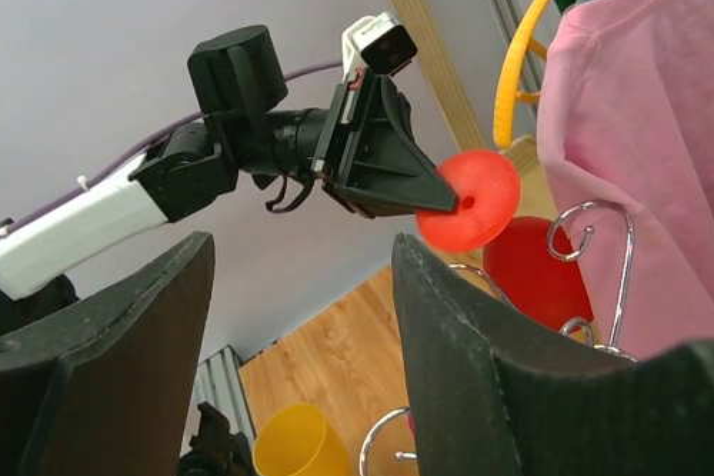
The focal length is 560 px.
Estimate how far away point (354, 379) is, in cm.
80.2
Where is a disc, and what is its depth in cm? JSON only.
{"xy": [483, 177], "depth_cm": 37.3}
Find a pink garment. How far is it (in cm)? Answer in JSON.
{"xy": [651, 127], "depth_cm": 35.9}
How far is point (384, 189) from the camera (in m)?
0.405
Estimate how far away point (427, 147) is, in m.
1.009
